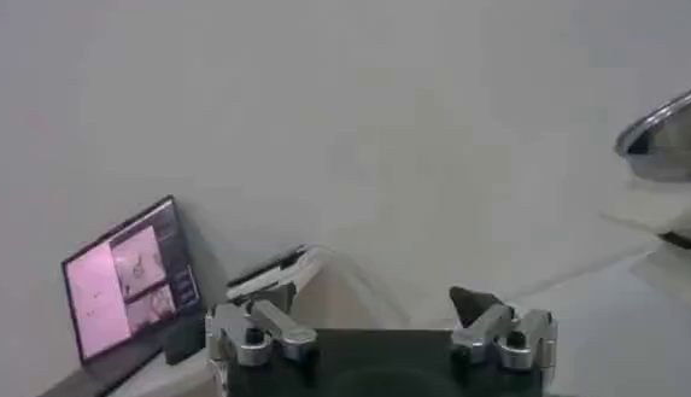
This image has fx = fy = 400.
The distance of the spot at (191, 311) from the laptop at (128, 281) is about 7.8 inches.
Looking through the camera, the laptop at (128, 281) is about 34.0 inches away.
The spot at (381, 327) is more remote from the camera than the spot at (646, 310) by 10.2 inches.
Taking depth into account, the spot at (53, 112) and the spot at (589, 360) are 44.8 inches apart.
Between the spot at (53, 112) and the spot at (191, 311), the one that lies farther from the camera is the spot at (53, 112).
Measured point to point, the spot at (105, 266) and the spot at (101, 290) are 2.1 inches apart.
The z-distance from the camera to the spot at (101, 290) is 35.5 inches.
